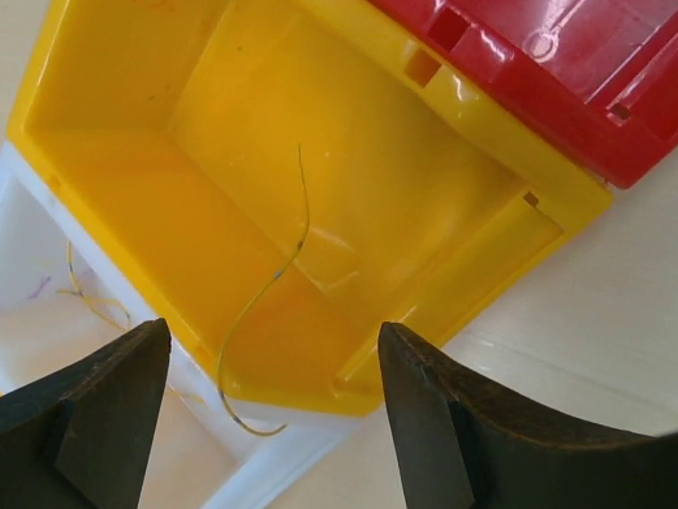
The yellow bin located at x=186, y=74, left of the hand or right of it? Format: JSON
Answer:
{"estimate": "left"}
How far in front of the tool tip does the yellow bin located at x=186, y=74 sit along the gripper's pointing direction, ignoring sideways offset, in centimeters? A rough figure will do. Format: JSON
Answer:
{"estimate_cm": 14}
